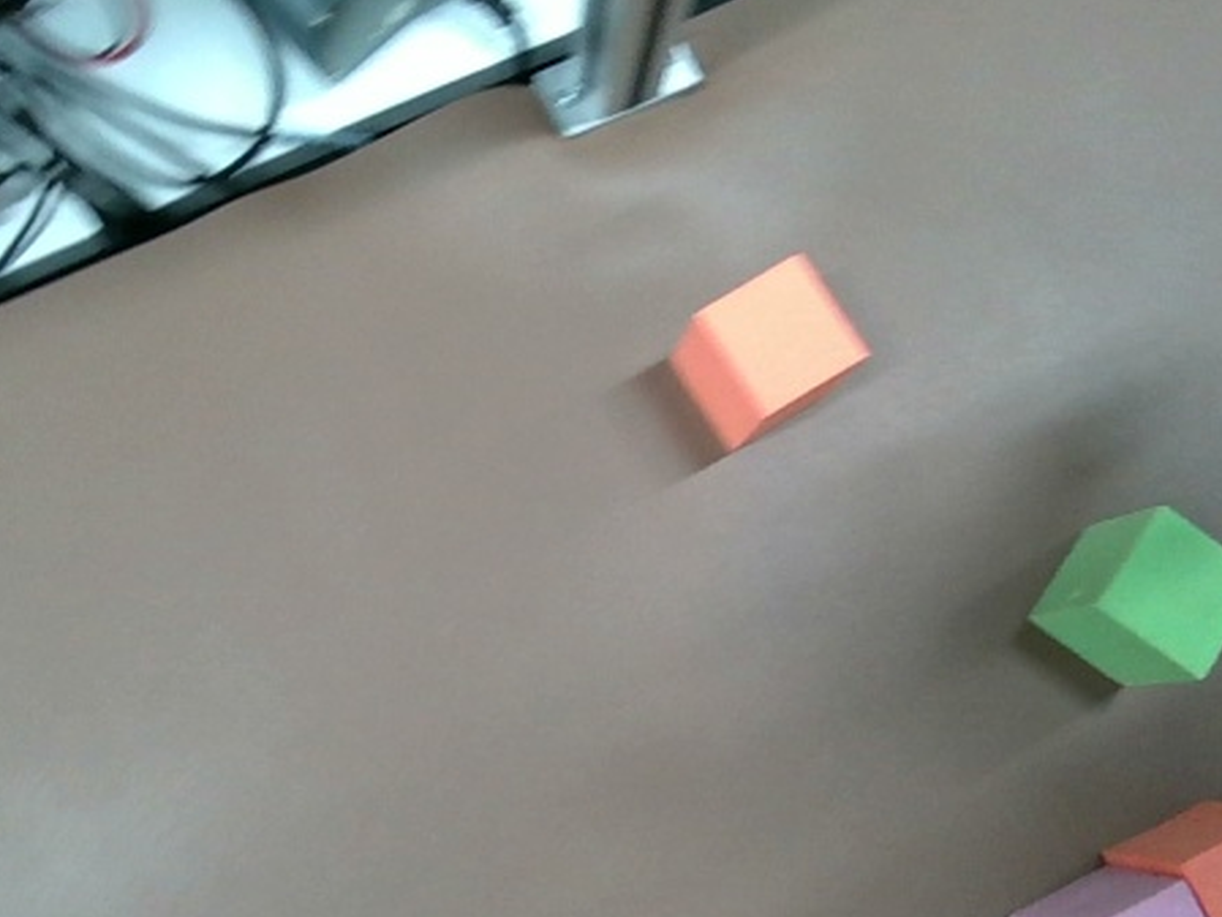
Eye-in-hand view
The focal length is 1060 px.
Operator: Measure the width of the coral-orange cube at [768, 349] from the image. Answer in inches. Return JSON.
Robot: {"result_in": 2.4}
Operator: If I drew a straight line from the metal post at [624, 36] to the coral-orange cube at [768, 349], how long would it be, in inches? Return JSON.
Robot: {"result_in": 6.7}
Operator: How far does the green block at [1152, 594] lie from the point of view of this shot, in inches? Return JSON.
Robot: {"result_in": 19.2}
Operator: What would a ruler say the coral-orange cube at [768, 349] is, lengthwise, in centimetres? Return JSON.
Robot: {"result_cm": 8.7}
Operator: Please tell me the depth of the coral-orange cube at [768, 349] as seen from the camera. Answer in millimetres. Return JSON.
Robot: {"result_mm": 494}
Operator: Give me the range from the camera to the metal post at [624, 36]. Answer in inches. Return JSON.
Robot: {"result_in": 20.0}
